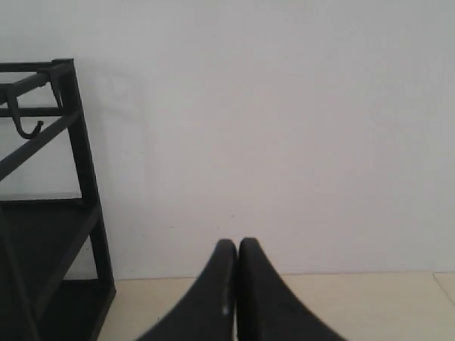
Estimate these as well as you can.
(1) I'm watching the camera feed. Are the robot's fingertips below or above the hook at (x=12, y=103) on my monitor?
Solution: below
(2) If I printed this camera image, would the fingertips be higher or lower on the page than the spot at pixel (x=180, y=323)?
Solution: higher
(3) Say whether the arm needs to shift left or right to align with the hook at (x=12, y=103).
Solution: left
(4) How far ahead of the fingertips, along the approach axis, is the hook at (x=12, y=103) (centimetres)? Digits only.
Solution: 23.9
